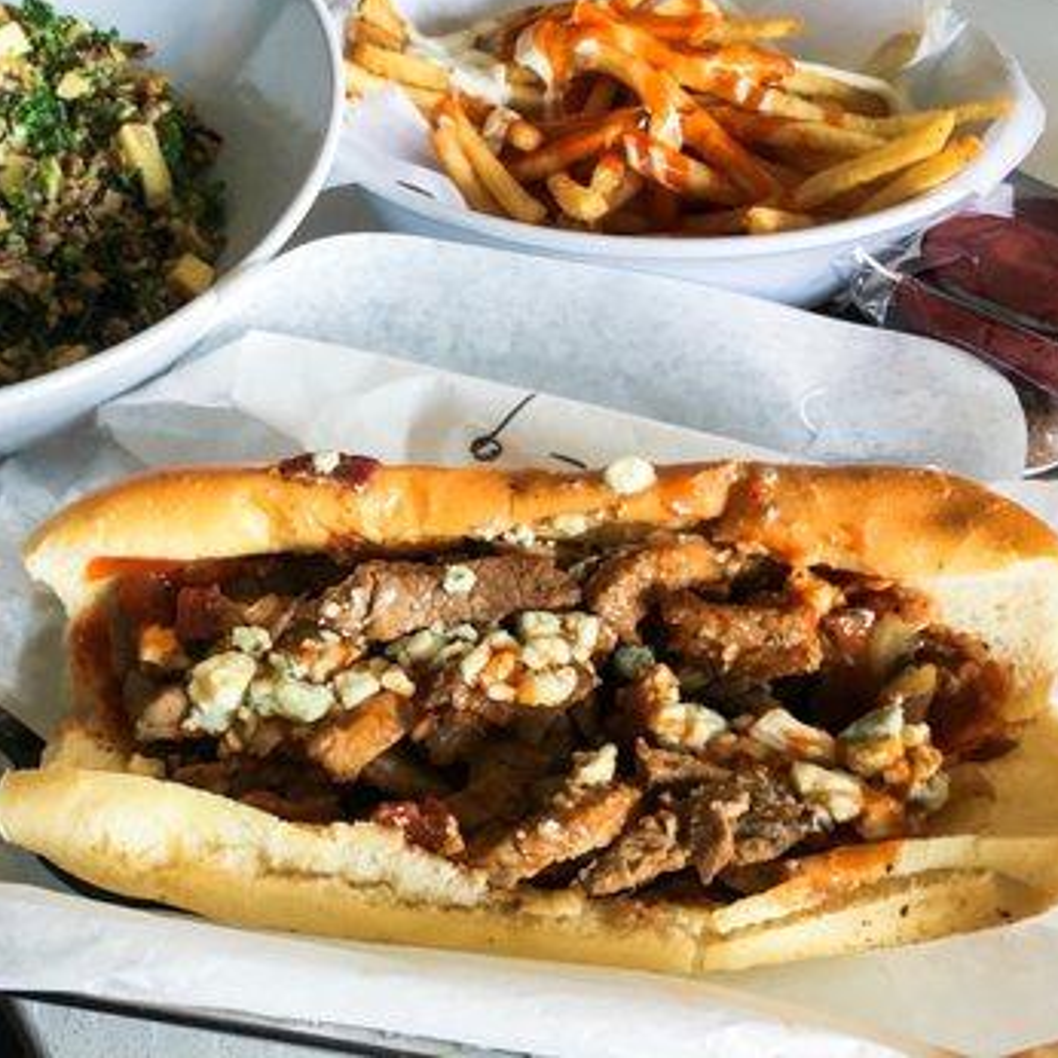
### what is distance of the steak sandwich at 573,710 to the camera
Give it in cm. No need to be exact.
53

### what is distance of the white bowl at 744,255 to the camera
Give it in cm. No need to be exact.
60

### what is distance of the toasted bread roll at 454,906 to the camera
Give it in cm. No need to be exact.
51

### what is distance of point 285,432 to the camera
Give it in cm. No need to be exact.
59

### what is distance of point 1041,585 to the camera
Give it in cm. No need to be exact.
53

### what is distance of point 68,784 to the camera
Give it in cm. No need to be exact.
51

